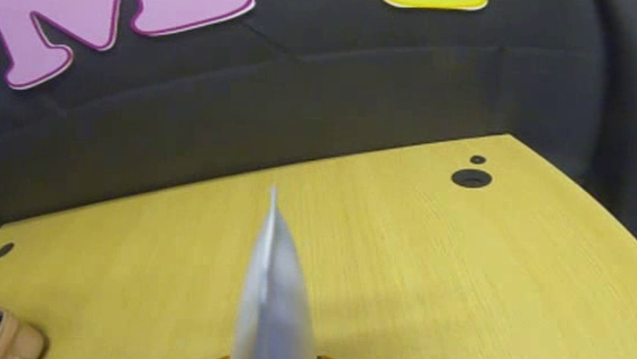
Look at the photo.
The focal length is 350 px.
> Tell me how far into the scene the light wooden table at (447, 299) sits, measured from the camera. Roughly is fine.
27 cm
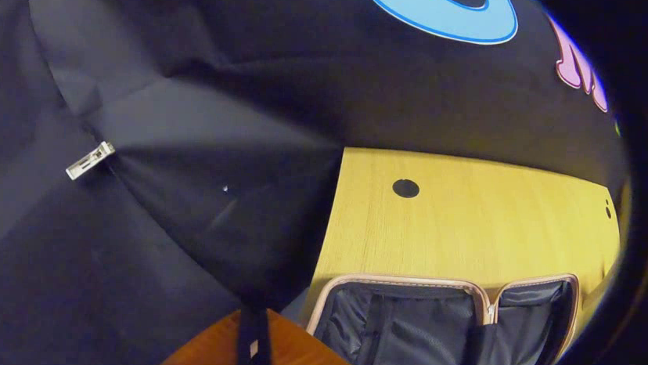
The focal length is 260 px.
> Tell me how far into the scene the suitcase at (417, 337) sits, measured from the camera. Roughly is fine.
25 cm
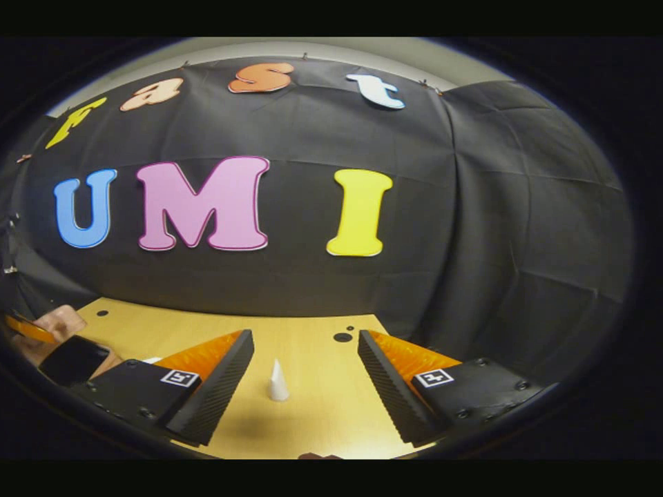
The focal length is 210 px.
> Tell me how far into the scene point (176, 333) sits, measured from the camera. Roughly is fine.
45 cm
